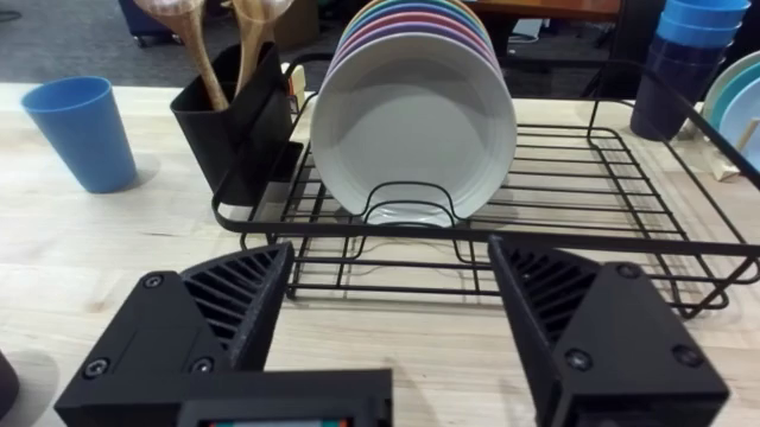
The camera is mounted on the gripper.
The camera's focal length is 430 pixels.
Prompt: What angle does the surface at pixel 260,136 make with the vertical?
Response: Roughly 1°

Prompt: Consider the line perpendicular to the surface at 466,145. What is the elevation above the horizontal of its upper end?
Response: Roughly 19°

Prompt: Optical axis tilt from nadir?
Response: Roughly 49°

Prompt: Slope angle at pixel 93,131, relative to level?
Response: Roughly 83°

